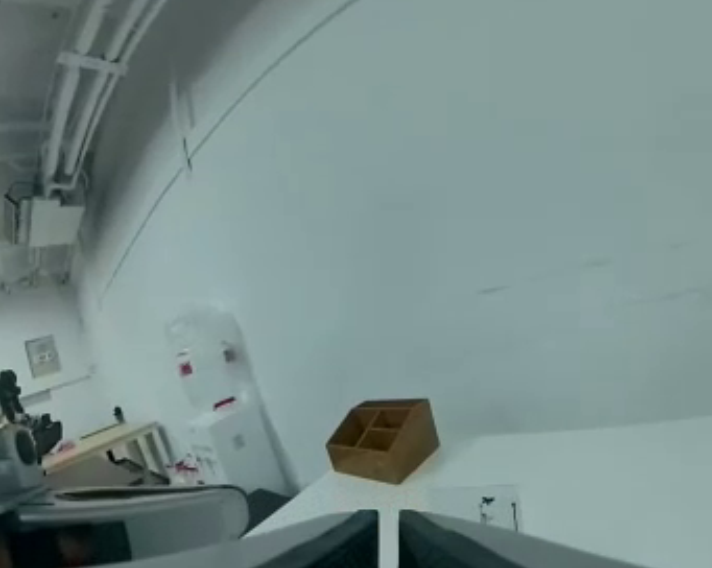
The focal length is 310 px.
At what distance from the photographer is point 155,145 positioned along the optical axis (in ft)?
6.138

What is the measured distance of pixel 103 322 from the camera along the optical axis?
10.179ft

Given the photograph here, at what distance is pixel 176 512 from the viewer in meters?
0.096

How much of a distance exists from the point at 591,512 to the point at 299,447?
1213 mm

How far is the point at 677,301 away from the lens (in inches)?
19.44

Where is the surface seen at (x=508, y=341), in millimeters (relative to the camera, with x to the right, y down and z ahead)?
(385, 135, 733)

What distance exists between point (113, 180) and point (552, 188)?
3.221 metres

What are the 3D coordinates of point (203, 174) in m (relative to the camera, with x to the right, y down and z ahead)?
(-0.741, -0.554, 1.502)

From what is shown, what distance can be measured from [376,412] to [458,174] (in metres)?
0.623

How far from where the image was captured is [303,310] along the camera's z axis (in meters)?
1.158

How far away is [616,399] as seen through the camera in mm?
567

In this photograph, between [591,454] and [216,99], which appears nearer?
[591,454]

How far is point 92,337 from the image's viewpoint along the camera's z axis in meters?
3.644

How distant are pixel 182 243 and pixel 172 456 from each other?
76.03 inches

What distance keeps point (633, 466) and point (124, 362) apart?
3.695m

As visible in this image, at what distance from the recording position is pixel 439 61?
0.799 metres

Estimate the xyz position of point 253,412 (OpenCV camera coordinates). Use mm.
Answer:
(-488, 580, 1358)

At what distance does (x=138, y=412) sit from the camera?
108.20 inches

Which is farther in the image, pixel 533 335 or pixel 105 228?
pixel 105 228

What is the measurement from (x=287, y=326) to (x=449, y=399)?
686mm

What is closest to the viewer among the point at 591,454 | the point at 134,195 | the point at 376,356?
the point at 591,454

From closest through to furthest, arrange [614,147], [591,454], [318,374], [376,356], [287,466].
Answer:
[591,454] < [614,147] < [376,356] < [318,374] < [287,466]

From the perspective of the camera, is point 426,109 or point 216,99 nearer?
point 426,109
